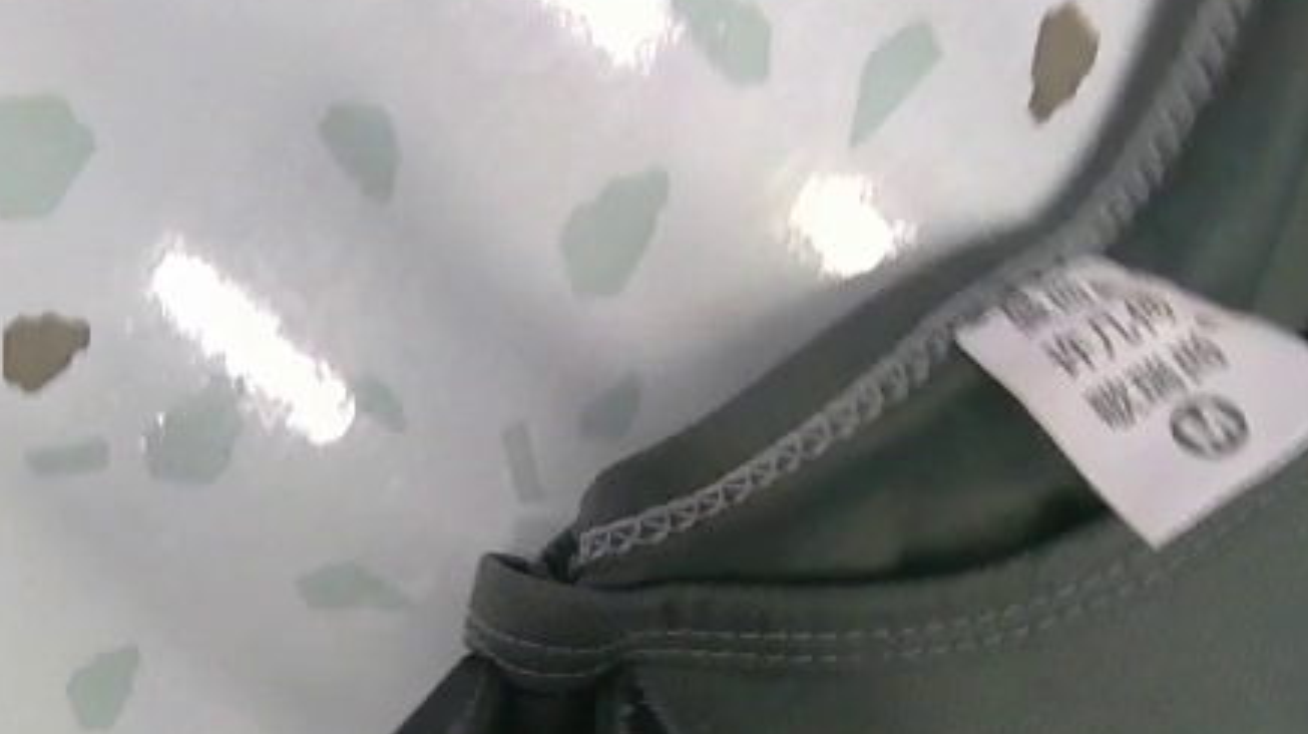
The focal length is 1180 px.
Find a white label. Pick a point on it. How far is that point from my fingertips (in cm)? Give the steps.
Where the fingertips would meet: at (549, 688), depth ≈ 14.8 cm
White label: at (1180, 401), depth ≈ 11.8 cm
Ahead = object depth - fingertip depth = 11.8 - 14.8 = -3.0 cm
Right of the fingertips ≈ 6.6 cm
Down from the fingertips ≈ -3.4 cm
Straight-line distance = sqrt(ahead^2 + right^2 + down^2) = sqrt((-3.0)^2 + 6.6^2 + (-3.4)^2) = 8.0 cm
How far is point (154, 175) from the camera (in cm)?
13.8
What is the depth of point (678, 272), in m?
0.139
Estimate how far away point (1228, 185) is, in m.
0.130
